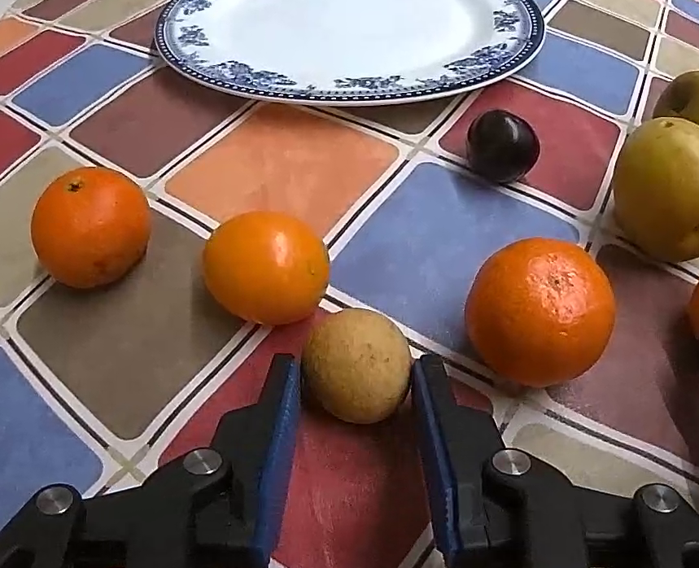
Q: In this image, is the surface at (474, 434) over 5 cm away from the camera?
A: Yes.
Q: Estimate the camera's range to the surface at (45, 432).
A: 12.4 cm.
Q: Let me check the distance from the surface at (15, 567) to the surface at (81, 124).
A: 20.9 cm.
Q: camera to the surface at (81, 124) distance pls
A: 20.6 cm.
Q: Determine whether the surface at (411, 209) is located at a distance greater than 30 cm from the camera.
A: No.
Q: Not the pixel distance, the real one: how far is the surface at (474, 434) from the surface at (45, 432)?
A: 11.9 cm.
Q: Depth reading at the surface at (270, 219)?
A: 13.5 cm.
